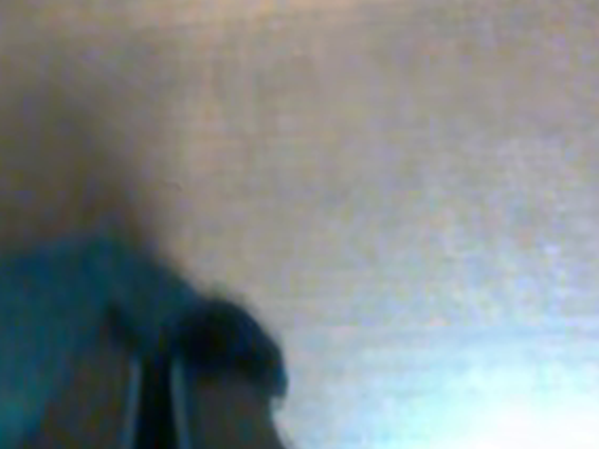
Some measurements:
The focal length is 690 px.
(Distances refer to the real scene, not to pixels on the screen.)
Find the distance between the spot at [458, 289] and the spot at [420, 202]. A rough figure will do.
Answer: I get 2 cm.
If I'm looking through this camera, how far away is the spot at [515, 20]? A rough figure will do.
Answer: Roughly 16 cm from the viewpoint.
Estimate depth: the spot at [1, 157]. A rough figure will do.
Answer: Depth: 15 cm.
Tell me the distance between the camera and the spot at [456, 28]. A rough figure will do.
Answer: Maybe 15 cm.
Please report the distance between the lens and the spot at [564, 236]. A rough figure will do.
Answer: Close to 16 cm.
